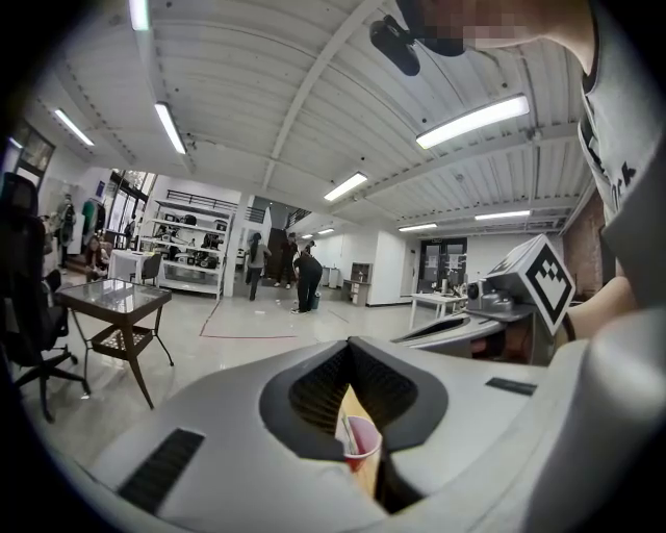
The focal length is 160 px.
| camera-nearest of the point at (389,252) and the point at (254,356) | the point at (254,356) |
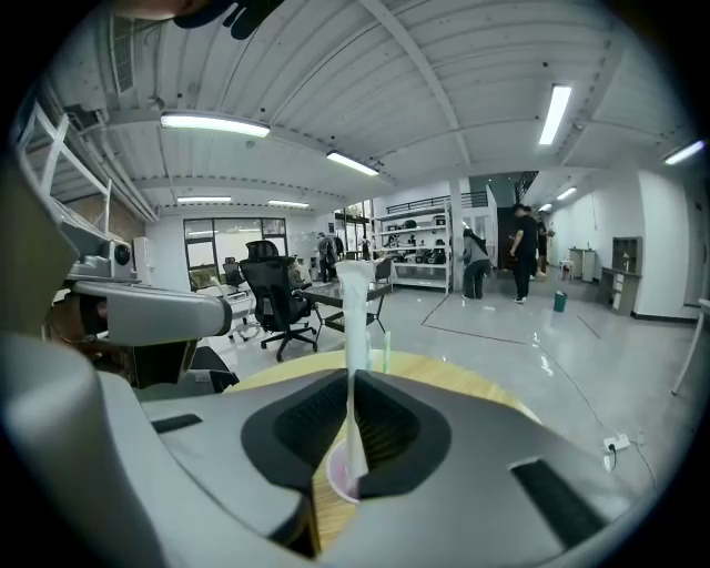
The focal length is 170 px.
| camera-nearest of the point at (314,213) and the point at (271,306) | the point at (271,306) |
